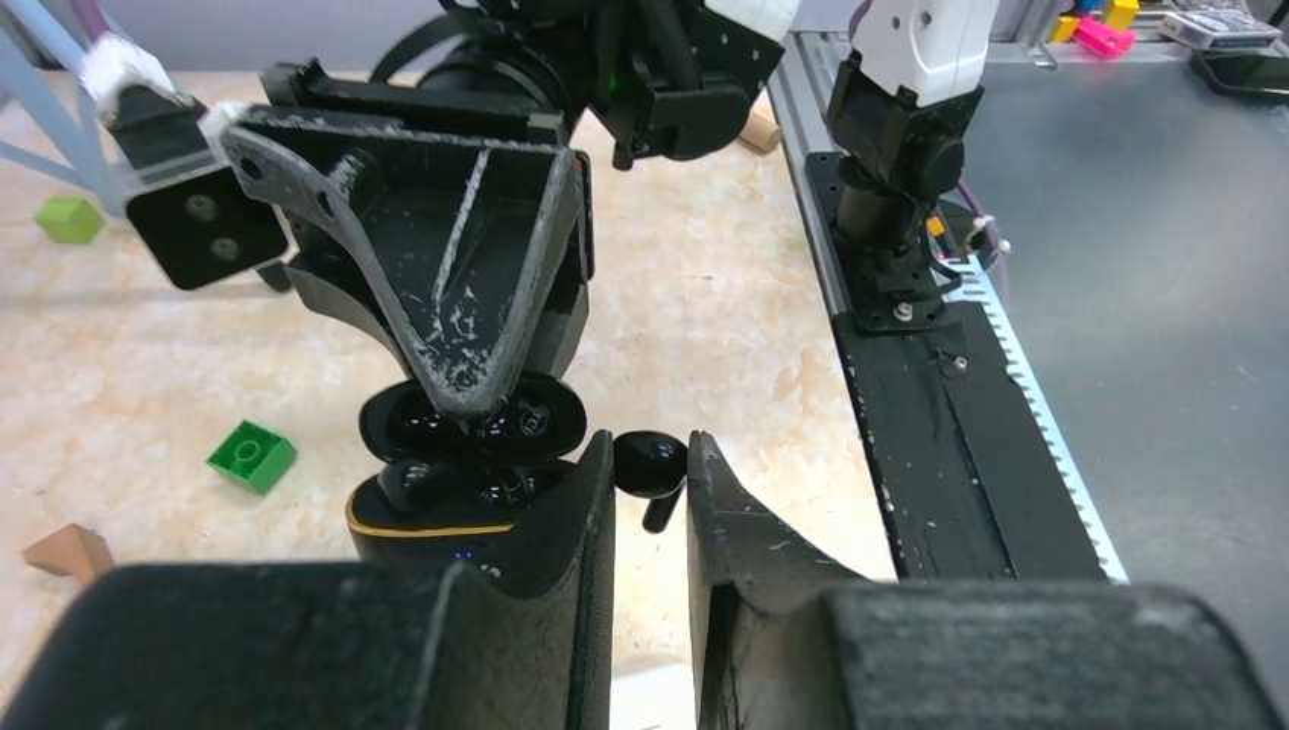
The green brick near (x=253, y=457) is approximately four centimetres in width.
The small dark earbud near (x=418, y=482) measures one centimetre across.
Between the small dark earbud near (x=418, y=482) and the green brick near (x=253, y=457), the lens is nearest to the small dark earbud.
